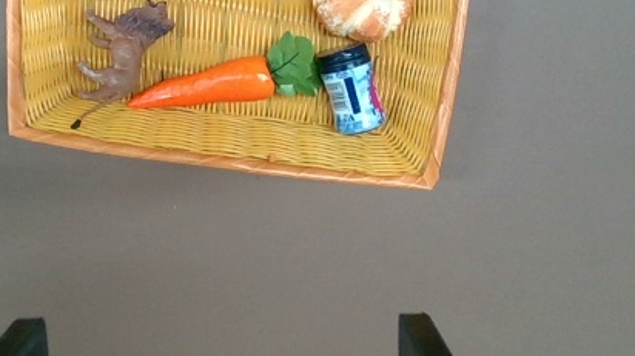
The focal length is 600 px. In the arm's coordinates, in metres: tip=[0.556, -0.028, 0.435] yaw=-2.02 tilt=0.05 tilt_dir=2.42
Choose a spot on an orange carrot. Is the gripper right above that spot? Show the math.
Orange carrot: pixel (239, 80)
Where the gripper would land: (255, 98)
Error right in the picture ≈ -0.015 m
Error up in the picture ≈ 0.017 m
Picture right, in the arm's axes = (cos(yaw), sin(yaw)) = (cos(-2.02), sin(-2.02)) = (-0.434, -0.901)
Picture up, in the arm's axes = (-sin(yaw), cos(yaw)) = (0.901, -0.434)
Move = error right × picture right + error up × picture up = -0.015 × (-0.434, -0.901) + 0.017 × (0.901, -0.434) = (0.022, 0.006) m
Target = tip + move = (0.556, -0.028) + (0.022, 0.006) = (0.578, -0.022) m
Distance to move = √(0.022² + 0.006²) = 0.023 m
Lined up (within 0.02 m)? 0.023 ≥ 0.02, so no
